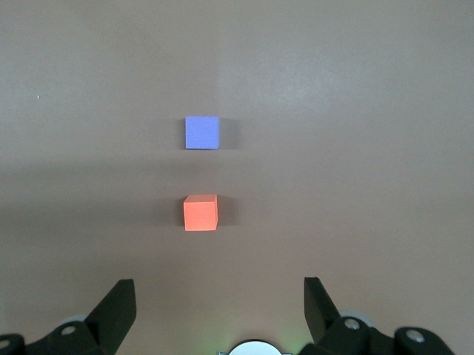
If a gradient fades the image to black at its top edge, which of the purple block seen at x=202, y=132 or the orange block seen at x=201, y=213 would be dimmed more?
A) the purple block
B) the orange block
A
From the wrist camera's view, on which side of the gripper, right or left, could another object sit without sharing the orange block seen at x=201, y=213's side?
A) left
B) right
B
